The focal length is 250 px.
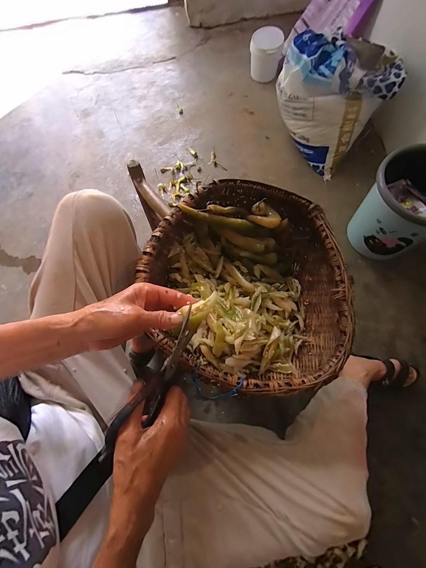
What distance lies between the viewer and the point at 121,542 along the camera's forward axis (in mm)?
242

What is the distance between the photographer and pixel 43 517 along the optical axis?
0.812 feet

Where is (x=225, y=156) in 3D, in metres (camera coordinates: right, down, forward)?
(0.053, -0.544, 1.068)

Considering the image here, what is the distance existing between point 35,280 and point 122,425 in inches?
10.31

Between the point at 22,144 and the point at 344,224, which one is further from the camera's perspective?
the point at 22,144

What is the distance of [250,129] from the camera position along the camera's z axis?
1.085m

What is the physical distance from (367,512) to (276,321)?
0.307 meters

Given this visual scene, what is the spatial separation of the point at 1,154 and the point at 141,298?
3.948 feet

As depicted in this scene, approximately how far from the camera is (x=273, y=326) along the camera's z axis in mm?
443

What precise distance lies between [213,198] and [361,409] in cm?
56.2

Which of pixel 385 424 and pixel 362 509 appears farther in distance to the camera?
pixel 385 424

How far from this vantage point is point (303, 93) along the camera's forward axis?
33.93 inches

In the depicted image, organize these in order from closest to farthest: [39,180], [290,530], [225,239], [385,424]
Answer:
[290,530] → [225,239] → [385,424] → [39,180]

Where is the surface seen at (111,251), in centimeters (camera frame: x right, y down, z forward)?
(-15.8, -5.1, 39.0)

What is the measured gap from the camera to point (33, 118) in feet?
3.591

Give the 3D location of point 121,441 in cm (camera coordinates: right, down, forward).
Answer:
(-9.9, 17.1, 27.1)

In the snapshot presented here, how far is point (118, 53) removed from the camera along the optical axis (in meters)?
1.178

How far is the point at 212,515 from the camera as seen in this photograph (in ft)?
1.197

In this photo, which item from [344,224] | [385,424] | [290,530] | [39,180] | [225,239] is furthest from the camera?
[39,180]

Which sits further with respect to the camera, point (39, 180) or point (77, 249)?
point (39, 180)

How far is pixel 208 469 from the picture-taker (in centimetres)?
38.0

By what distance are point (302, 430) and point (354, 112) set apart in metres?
0.982

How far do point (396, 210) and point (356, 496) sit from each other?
673 millimetres
